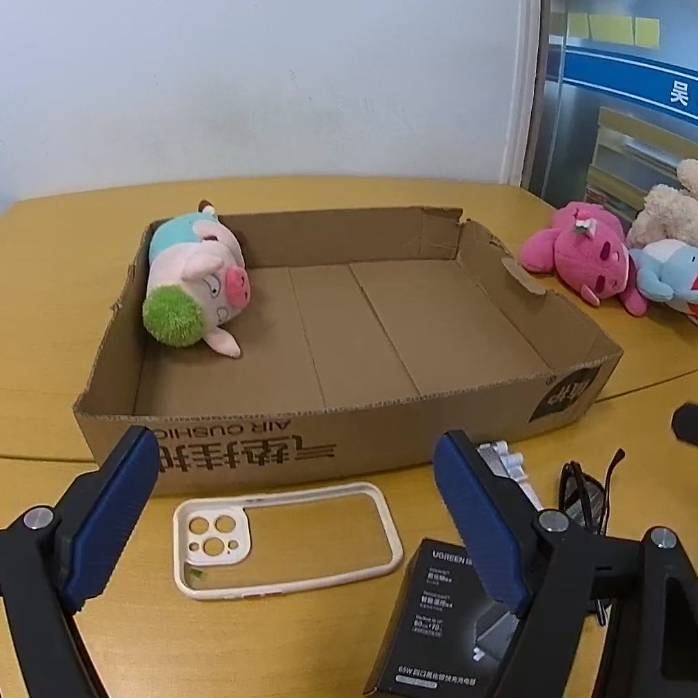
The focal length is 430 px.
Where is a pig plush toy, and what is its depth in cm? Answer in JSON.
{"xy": [198, 283], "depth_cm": 37.5}
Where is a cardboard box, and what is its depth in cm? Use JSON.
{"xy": [386, 327], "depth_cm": 45.9}
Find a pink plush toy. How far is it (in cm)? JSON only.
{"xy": [581, 243], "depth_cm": 50.4}
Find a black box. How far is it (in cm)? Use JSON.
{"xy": [447, 639], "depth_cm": 16.3}
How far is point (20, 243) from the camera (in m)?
0.671
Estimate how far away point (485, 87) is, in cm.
90.0
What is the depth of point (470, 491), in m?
0.083
